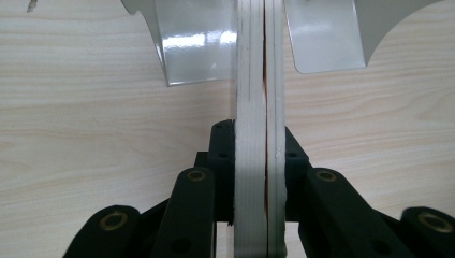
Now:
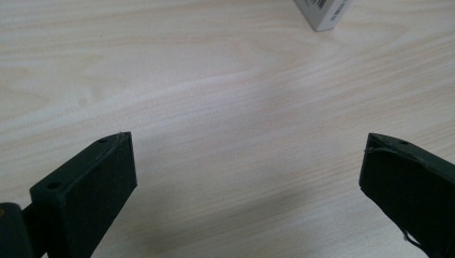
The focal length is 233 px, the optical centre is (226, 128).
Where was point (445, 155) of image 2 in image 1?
[229, 239]
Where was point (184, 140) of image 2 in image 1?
[62, 213]
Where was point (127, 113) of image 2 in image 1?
[27, 191]
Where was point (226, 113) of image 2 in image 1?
[94, 197]
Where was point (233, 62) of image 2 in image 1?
[107, 159]
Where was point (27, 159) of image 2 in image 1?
out of view
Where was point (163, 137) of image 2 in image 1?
[49, 209]
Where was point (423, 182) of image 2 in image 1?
on the gripper
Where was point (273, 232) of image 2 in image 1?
out of view
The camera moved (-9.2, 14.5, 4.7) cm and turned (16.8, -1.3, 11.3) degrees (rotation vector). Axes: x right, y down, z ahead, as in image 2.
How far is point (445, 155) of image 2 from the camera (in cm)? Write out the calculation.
Match in image 1: (229, 239)
Lens distortion: small
With the camera's turn undone = (229, 239) rotated by (-16.8, 1.3, -11.3) degrees = (270, 335)
Parallax in y = 335 - 155 = 180 px
Pixels from centre = 335 - 128 = 207 px
Depth = (focal length * move down - pixels from centre * move ahead) / parallax = (233 * 14.5 - 207 * 4.7) / 180 = (3378.5 - 972.9) / 180 = 2405.6 / 180 = 13.4 cm
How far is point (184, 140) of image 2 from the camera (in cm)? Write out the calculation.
Match in image 1: (62, 213)
Lens distortion: small
With the camera's turn undone = (62, 213) rotated by (-16.8, 1.3, -11.3) degrees = (69, 339)
Parallax in y = 339 - 140 = 199 px
Pixels from centre = 339 - 128 = 211 px
Depth = (focal length * move down - pixels from centre * move ahead) / parallax = (233 * 14.5 - 211 * 4.7) / 199 = (3378.5 - 991.7) / 199 = 2386.8 / 199 = 12.0 cm
